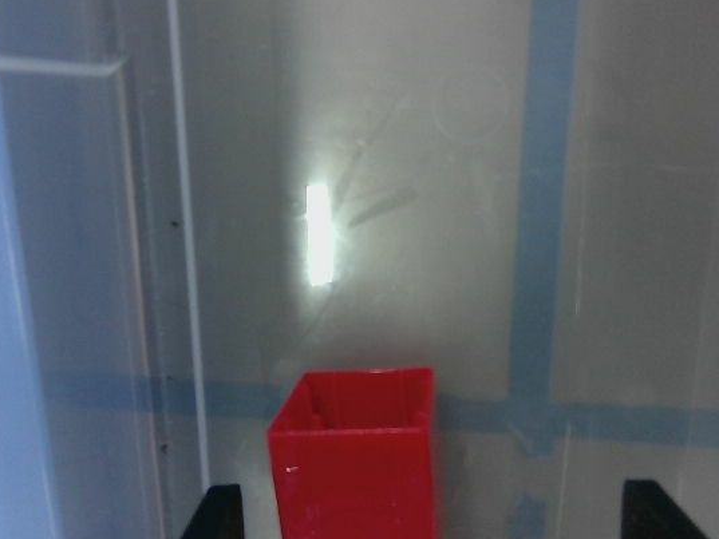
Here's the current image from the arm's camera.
Q1. From the camera, how far is the red block at pixel (356, 480) in mm? A rough figure will do.
A1. roughly 118 mm

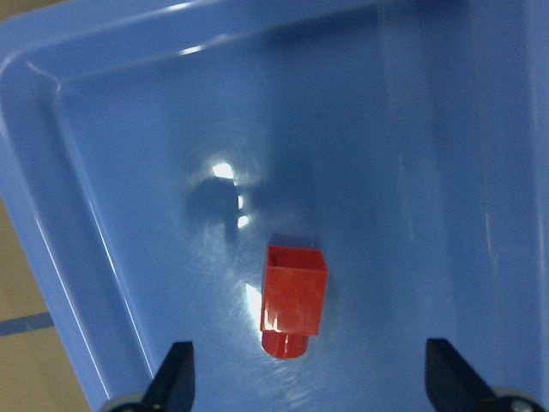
Q2. From the camera, how far is the tray at pixel (386, 155) in mm? A rough figure will do.
A2. roughly 218 mm

